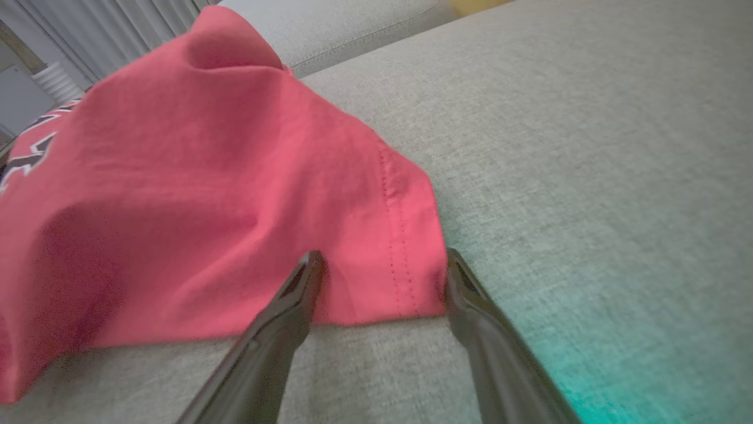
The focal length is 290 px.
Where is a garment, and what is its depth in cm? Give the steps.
Pixel: (200, 174)
Opposite edges: (165, 44), (224, 336)
Size in the image = sqrt((224 - 165)^2 + (336 - 44)^2) = 298 px
Physical size: about 11.8 cm
Distance = focal length * physical size / size in the image = 290 * 11.8 / 298 = 11.5 cm
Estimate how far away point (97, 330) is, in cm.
11.5
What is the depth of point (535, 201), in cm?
10.5
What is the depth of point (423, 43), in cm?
24.0
